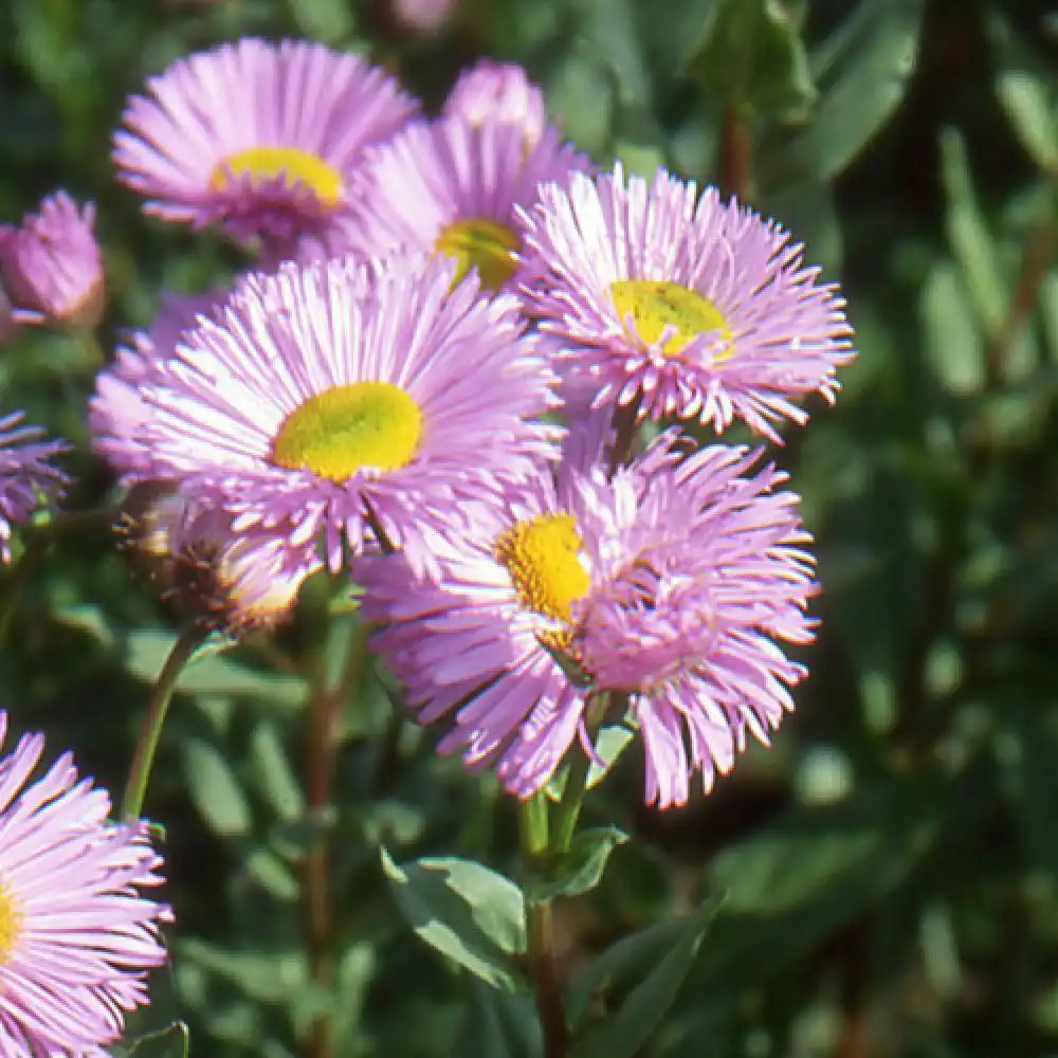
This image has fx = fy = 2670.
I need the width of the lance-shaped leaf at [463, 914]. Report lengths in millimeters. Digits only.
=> 9
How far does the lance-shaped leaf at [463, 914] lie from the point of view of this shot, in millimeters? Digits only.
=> 244
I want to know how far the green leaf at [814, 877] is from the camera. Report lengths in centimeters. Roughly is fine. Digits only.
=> 33
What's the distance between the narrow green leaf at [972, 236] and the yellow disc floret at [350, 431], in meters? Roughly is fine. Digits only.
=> 0.14
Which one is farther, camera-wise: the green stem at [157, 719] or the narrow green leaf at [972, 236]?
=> narrow green leaf
